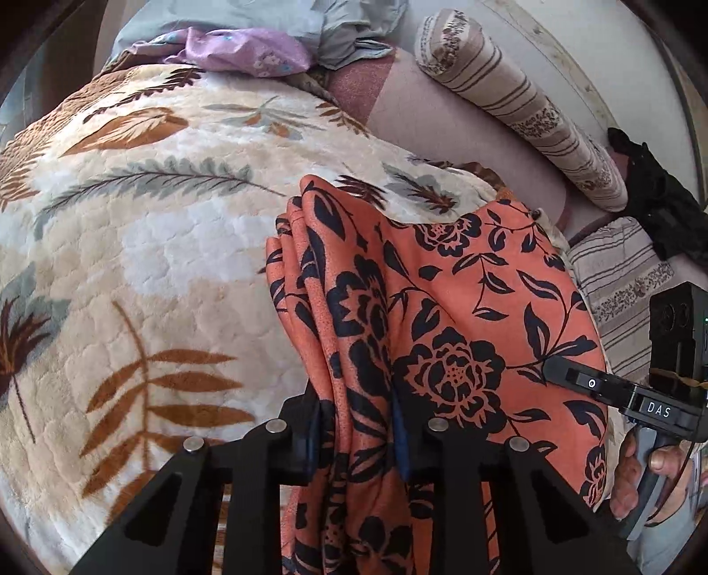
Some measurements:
Estimate depth: the spot at pixel (x=412, y=260). I need it in cm. Just the number. 22.7
Point to a striped bolster. (x=522, y=105)
How far is the spot at pixel (x=423, y=335) located from the spot at pixel (x=199, y=242), in cm? Just the number. 17.6
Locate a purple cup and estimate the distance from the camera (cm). No purple cup visible.
Relative to the camera, is the spot at pixel (x=361, y=519) nearer than the orange floral garment at (x=446, y=327)? True or false? True.
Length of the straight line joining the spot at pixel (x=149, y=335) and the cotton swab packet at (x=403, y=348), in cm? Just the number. Not visible.
Given the leaf-patterned blanket at (x=147, y=230) and the spot at pixel (x=368, y=153), return the one closer to the camera. leaf-patterned blanket at (x=147, y=230)
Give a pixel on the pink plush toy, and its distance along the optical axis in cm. Pink plush toy not found.
